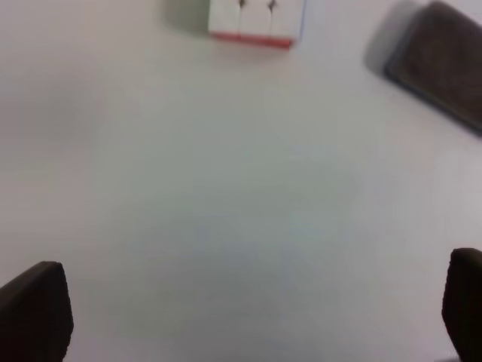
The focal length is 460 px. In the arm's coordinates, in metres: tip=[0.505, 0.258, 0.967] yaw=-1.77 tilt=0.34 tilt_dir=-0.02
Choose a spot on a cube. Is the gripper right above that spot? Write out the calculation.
Cube: at (272, 23)
Where the gripper would land: (266, 194)
Gap right in the picture ~ 0.007 m
Gap up in the picture ~ 0.108 m
Picture right, in the arm's axes = (cos(yaw), sin(yaw)) = (cos(-1.77), sin(-1.77)) = (-0.198, -0.980)
Picture up, in the arm's axes = (-sin(yaw), cos(yaw)) = (0.980, -0.198)
Move = gap right * picture right + gap up * picture up = 0.007 * (-0.198, -0.980) + 0.108 * (0.980, -0.198) = (0.104, -0.028) m
Goal = tip + move = (0.505, 0.258) + (0.104, -0.028) = (0.609, 0.230) m
Distance to move = sqrt(0.104**2 + (-0.028)**2) = 0.108 m
Lined up (within 0.02 m)? 0.108 >= 0.02, so no
